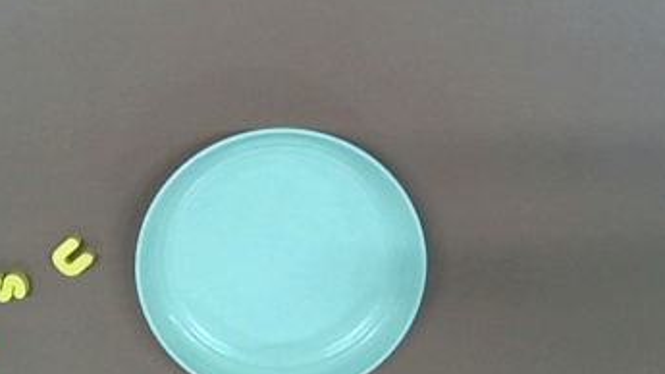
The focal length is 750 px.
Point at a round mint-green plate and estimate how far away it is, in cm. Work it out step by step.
Position in the image: (282, 245)
Endpoints: (135, 265), (425, 265)
Size in pixels = 425 − 135 = 290 px
Physical size ≈ 19.8 cm
Depth = focal length × physical size / size in pixels = 750 × 19.8 / 290 = 51.2 cm
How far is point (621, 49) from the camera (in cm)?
50.6
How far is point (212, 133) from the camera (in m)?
0.51
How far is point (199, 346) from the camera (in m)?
0.53
